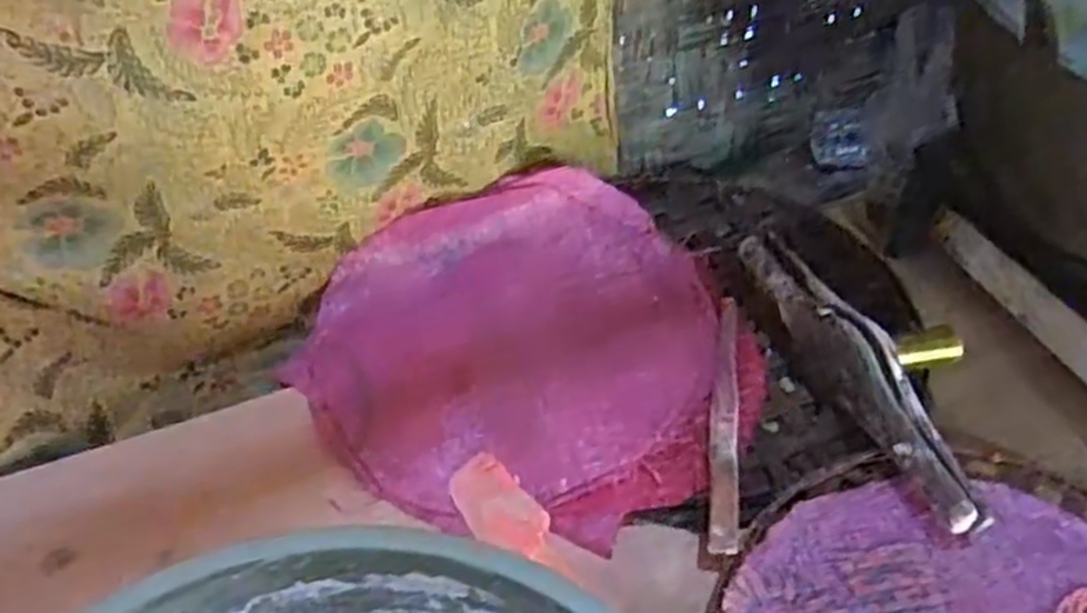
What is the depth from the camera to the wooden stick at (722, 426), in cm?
72.4
